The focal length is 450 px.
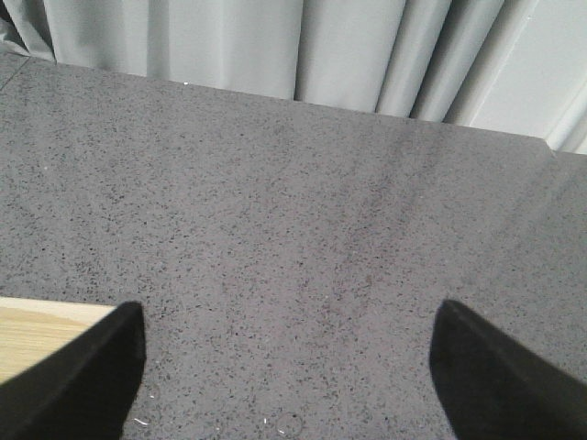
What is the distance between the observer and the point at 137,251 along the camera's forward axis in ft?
1.231

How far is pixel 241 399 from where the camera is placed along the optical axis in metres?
0.305

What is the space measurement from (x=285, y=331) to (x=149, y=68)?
15.73 inches

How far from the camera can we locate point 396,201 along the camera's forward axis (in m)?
0.480

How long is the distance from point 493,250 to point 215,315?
28.3cm

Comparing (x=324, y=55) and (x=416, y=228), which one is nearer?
(x=416, y=228)

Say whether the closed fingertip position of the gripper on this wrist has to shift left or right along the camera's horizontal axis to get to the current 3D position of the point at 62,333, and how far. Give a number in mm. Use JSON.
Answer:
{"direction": "left", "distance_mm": 153}

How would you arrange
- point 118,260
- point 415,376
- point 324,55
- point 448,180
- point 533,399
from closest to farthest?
1. point 533,399
2. point 415,376
3. point 118,260
4. point 448,180
5. point 324,55

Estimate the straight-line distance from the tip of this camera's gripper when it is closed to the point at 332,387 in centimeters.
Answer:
22.7

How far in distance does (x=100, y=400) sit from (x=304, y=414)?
0.242 meters

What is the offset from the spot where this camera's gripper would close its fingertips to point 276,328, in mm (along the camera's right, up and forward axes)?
(-16, -60, 230)

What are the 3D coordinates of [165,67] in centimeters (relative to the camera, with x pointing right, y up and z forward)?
(-16.9, 18.4, 58.2)

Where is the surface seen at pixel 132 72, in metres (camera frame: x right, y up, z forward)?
(-0.209, 0.175, 0.574)

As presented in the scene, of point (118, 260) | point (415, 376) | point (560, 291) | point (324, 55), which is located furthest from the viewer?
point (324, 55)

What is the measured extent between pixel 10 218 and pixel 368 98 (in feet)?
1.384

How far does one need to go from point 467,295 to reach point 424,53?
304mm

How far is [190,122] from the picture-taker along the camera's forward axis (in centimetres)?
51.5

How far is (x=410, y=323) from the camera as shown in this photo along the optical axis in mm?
372

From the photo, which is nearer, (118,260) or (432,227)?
(118,260)

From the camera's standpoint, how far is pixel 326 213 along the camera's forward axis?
1.470ft

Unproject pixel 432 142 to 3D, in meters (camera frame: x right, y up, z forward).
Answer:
(0.173, 0.086, 0.574)

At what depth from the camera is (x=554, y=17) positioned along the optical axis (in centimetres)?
51.4

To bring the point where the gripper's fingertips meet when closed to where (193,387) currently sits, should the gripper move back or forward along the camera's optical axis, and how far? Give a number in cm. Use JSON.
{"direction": "forward", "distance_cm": 18.8}

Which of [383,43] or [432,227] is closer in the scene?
[432,227]

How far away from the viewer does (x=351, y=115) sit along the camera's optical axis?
0.587 m

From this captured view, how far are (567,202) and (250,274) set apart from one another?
39.4cm

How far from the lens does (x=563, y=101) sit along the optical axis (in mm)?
590
